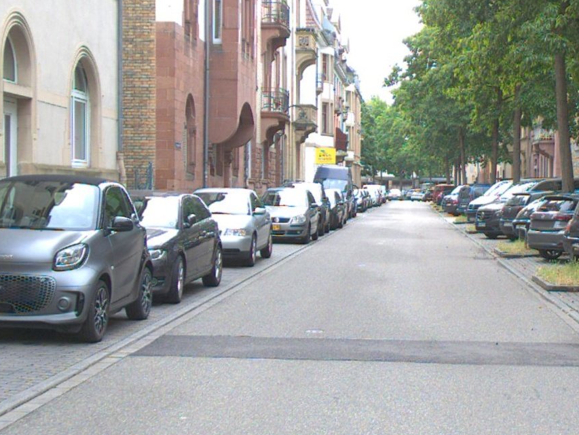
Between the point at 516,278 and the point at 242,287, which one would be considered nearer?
the point at 242,287

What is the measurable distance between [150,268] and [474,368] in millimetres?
4849

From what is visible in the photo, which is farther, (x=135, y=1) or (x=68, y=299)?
(x=135, y=1)

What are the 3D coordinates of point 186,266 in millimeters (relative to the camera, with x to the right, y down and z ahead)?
(-1375, 621, 15029)

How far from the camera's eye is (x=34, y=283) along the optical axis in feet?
35.0

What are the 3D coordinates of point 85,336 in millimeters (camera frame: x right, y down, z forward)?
(-1935, 1083, 10791)

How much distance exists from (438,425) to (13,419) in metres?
2.76

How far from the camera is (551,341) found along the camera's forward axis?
1114cm

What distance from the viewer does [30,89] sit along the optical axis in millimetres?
18446

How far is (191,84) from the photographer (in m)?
31.5

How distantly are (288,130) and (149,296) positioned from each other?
4358 cm

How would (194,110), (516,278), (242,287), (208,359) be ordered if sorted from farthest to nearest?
(194,110)
(516,278)
(242,287)
(208,359)

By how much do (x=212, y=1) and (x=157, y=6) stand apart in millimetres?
4433

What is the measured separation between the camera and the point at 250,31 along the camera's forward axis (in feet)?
120

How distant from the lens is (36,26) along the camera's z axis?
1875 cm

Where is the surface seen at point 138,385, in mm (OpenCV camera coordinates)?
(-1159, 1236, 8713)

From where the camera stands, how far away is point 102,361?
987 centimetres

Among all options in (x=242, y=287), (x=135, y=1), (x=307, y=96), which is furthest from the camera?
(x=307, y=96)

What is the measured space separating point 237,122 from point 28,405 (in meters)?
25.9

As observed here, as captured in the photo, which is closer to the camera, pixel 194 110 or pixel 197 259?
pixel 197 259

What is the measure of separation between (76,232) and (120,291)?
0.94 m

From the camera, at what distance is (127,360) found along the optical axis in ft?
32.2

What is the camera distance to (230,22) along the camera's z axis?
109 ft
